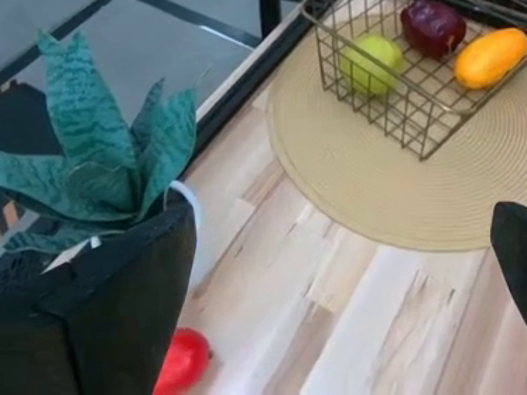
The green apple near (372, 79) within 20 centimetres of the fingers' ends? No
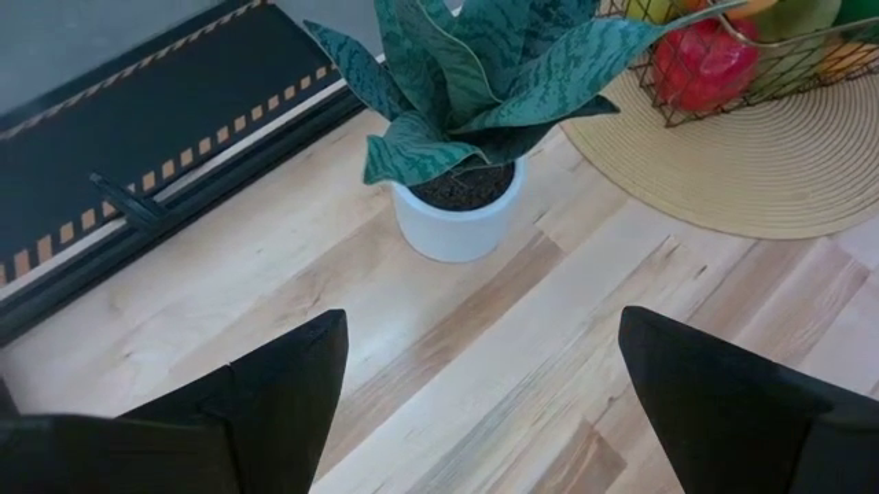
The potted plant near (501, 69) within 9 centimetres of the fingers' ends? No
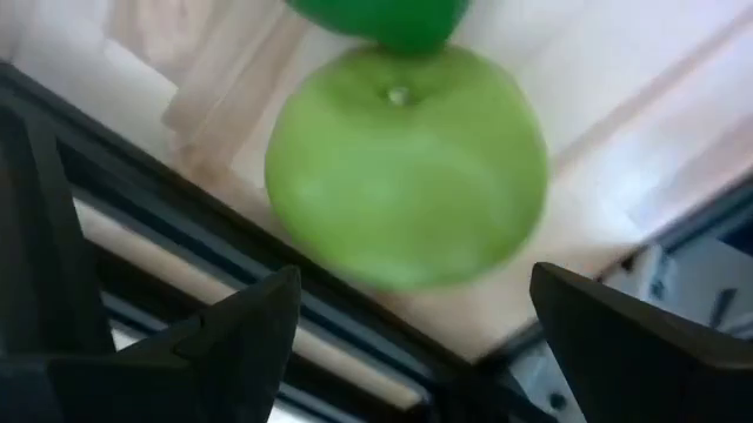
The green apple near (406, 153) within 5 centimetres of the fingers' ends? Yes
